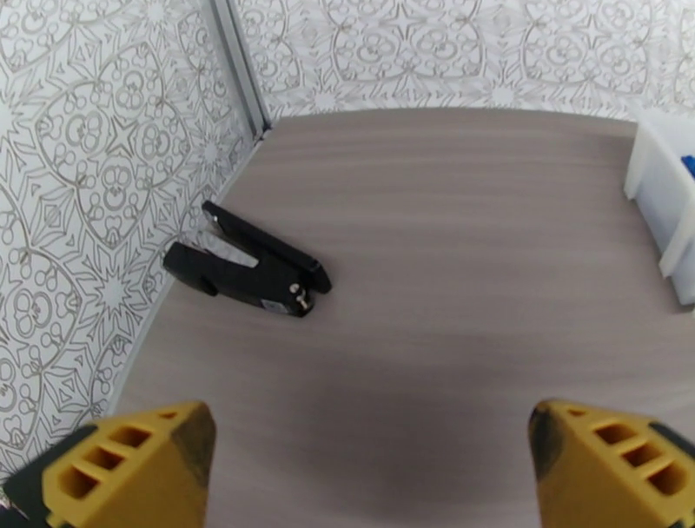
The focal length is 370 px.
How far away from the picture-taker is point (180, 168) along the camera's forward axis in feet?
1.27

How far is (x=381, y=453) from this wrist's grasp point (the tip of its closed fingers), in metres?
0.10

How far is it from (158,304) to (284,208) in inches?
6.07

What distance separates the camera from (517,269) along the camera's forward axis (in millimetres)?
242

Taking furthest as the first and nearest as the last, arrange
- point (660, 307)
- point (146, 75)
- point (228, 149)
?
point (228, 149), point (146, 75), point (660, 307)

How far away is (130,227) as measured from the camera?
1.040ft

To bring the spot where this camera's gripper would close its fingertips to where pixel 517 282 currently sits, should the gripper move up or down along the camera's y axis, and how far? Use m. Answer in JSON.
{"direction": "up", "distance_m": 0.027}

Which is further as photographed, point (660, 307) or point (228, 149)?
point (228, 149)

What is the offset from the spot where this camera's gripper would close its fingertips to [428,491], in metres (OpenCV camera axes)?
(0.031, 0.077, 0.065)

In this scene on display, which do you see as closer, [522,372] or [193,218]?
[522,372]

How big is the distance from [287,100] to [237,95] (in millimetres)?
75

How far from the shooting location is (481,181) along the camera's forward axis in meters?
0.31

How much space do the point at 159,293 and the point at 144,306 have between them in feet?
0.08

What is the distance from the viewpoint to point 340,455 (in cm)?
17.7

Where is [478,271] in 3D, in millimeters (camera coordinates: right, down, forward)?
(80, 13, 247)

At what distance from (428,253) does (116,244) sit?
0.30m

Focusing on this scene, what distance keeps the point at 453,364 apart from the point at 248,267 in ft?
0.51

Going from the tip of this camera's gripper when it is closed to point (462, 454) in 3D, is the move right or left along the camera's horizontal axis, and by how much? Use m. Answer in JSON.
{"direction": "right", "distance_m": 0.050}

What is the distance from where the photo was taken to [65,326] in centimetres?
23.2

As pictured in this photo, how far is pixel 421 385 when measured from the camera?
20.0cm

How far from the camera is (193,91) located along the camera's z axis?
1.275ft

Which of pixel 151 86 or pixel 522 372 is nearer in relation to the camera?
pixel 522 372

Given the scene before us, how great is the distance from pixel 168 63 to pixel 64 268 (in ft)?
0.87

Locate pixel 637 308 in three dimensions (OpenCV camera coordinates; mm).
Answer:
(193, 40, 197)

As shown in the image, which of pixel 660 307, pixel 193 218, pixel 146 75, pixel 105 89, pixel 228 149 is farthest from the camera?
pixel 228 149

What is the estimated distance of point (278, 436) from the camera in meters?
0.19

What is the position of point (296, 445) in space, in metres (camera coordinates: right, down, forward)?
(-0.040, 0.112, 0.185)
